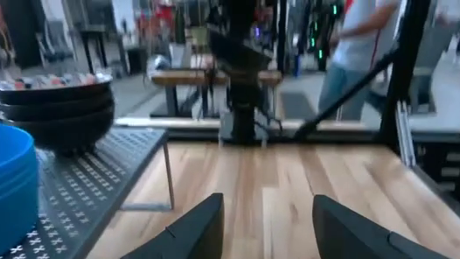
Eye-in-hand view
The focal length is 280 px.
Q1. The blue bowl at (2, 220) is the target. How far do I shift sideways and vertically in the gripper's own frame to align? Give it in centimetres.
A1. left by 17 centimetres and down by 4 centimetres

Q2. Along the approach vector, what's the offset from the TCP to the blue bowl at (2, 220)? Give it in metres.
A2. 0.06 metres

